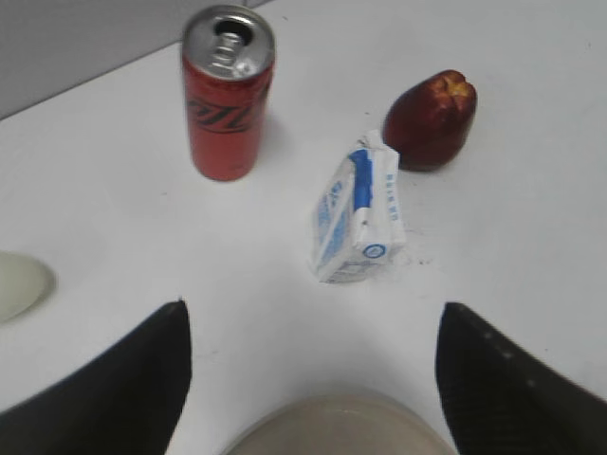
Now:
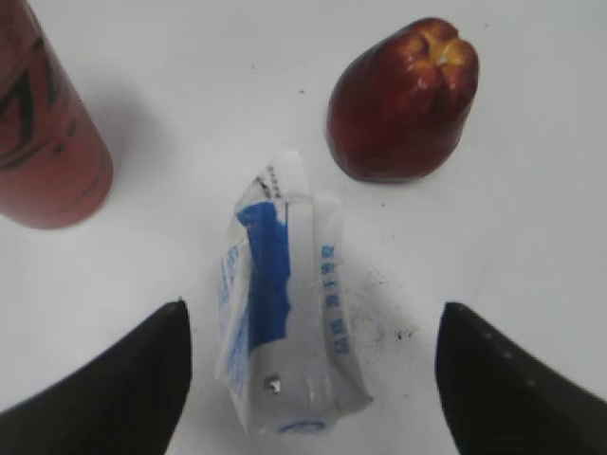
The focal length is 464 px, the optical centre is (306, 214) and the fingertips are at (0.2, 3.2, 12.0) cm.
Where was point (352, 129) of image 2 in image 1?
[398, 134]
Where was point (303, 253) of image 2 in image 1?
[379, 171]
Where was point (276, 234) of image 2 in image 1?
[366, 165]
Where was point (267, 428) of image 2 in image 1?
[358, 245]
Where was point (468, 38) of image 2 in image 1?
[470, 82]
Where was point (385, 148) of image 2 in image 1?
[419, 143]
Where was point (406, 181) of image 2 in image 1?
[430, 169]
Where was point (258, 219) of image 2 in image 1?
[359, 157]
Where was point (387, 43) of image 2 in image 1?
[424, 82]
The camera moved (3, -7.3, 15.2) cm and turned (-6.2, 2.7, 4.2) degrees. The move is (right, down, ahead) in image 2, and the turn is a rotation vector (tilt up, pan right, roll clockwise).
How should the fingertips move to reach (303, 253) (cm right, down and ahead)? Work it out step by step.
In image 1: (379, 171)
Lens distortion: small
Without the rotation = (379, 171) rotated by (6.2, -2.7, -4.2) degrees = (353, 116)
Shift in y = 116 - 253 = -137 px
Pixels from centre = 116 - 214 = -98 px
Depth = (focal length * move down - pixels from centre * move ahead) / shift = (464 * (-7.3) - (-98) * 15.2) / (-137) = (-3387.2 - (-1489.6)) / (-137) = -1897.6 / (-137) = 13.9 cm
Right of the camera = (x - centre x) * depth / focal length = (303 - 306) * 13.9 / 464 = -0.1 cm
Down from the camera = (y - centre y) * depth / focal length = (253 - 214) * 13.9 / 464 = 1.2 cm
From the fingertips = (right, down, depth) - fingertips = (-0.1, 1.2, 13.9) - (0.2, 3.2, 12.0) = (-0.3, -2.0, 1.9) cm
Is that point where the fingertips would close? no
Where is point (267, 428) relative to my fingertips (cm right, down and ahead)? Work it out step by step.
In image 1: (358, 245)
Lens distortion: small
Without the rotation = (358, 245) rotated by (6.2, -2.7, -4.2) degrees = (336, 192)
Shift in y = 192 - 428 = -236 px
Pixels from centre = 192 - 214 = -22 px
Depth = (focal length * move down - pixels from centre * move ahead) / shift = (464 * (-7.3) - (-22) * 15.2) / (-236) = (-3387.2 - (-334.4)) / (-236) = -3052.8 / (-236) = 12.9 cm
Right of the camera = (x - centre x) * depth / focal length = (267 - 306) * 12.9 / 464 = -1.1 cm
Down from the camera = (y - centre y) * depth / focal length = (428 - 214) * 12.9 / 464 = 5.9 cm
From the fingertips = (right, down, depth) - fingertips = (-1.1, 5.9, 12.9) - (0.2, 3.2, 12.0) = (-1.3, 2.7, 0.9) cm
Is that point where the fingertips would close? no
